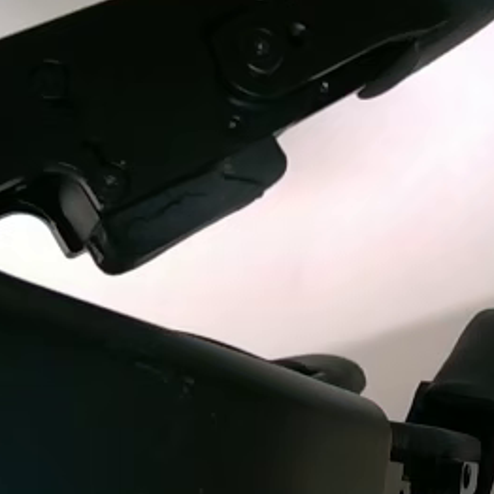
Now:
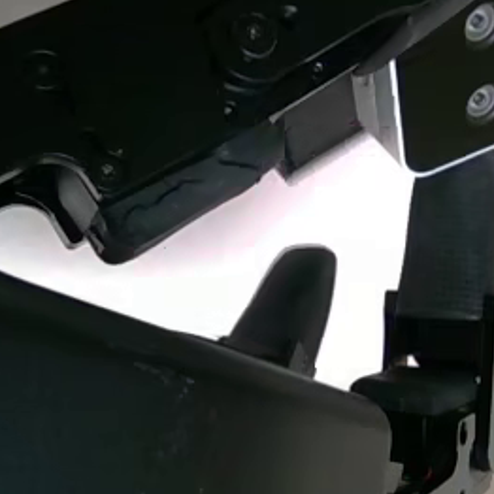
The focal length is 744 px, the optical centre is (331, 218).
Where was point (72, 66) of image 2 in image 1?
on the gripper
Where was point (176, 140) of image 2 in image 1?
on the gripper
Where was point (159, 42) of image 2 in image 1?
on the gripper
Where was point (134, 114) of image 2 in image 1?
on the gripper
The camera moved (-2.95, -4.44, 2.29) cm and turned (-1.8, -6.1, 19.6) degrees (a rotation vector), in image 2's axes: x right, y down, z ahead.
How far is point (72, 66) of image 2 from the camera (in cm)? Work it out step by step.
Match in image 1: it moves with the camera, so can't triangulate
Depth: about 8.0 cm
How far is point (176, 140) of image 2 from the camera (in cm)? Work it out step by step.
Match in image 1: it moves with the camera, so can't triangulate
Depth: about 8.4 cm
